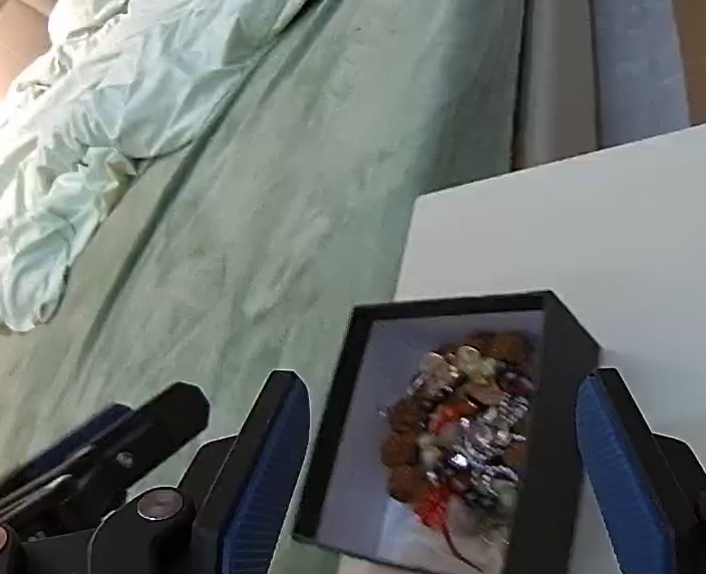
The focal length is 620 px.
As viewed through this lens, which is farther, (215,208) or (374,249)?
(215,208)

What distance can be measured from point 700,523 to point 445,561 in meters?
0.171

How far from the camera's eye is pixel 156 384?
1.658 ft

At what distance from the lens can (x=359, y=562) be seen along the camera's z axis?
0.292 meters

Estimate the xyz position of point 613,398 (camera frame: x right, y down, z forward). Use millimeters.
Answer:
(43, 19, 95)

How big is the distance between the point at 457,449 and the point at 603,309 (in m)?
0.094

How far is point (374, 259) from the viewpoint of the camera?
0.407 metres

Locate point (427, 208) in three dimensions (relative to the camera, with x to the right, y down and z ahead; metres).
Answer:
(0.047, -0.050, 0.386)

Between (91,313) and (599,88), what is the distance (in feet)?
2.754

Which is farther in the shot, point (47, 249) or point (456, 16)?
point (47, 249)

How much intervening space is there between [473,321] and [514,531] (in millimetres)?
99

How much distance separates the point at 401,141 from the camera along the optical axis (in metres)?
0.456

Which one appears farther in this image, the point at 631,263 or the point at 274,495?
the point at 631,263

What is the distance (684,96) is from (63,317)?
37.39 inches

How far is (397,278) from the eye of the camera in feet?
1.276

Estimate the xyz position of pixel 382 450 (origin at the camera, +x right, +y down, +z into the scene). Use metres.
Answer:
(0.013, 0.078, 0.289)

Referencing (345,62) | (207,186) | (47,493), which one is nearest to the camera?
(47,493)

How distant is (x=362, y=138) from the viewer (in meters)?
0.486

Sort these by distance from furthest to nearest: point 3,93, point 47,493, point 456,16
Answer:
point 3,93, point 456,16, point 47,493

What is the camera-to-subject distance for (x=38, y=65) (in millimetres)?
1309

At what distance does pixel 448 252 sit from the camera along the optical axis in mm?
358

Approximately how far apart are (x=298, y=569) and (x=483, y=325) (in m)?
0.177

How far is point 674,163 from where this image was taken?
278 mm
